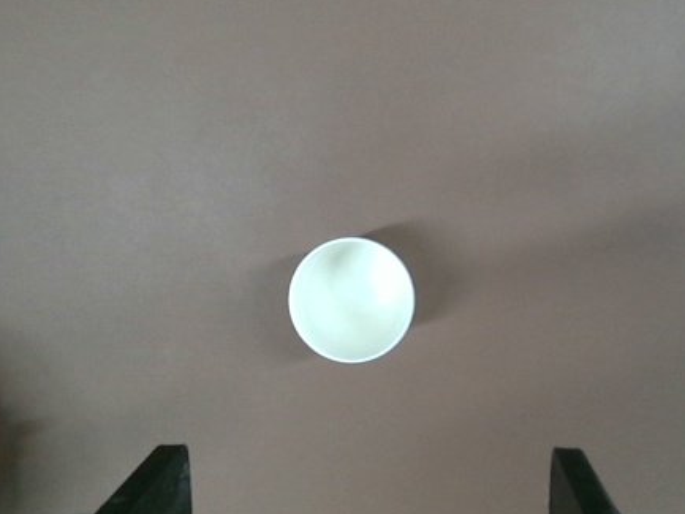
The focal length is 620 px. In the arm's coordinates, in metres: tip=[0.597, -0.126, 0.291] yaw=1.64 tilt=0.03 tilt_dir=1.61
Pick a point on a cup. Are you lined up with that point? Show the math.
Cup: at (351, 288)
Where the gripper would land: (381, 298)
Gap right in the picture ≈ -0.022 m
Gap up in the picture ≈ 0.008 m
Picture right, in the arm's axes = (cos(yaw), sin(yaw)) = (cos(1.64), sin(1.64)) = (-0.069, 0.998)
Picture up, in the arm's axes = (-sin(yaw), cos(yaw)) = (-0.998, -0.069)
Move = gap right × picture right + gap up × picture up = -0.022 × (-0.069, 0.998) + 0.008 × (-0.998, -0.069) = (-0.006, -0.023) m
Target = tip + move = (0.597, -0.126) + (-0.006, -0.023) = (0.591, -0.149) m
Distance to move = √((-0.006)² + (-0.023)²) = 0.024 m
Lined up (within 0.02 m)? 0.024 ≥ 0.02, so no
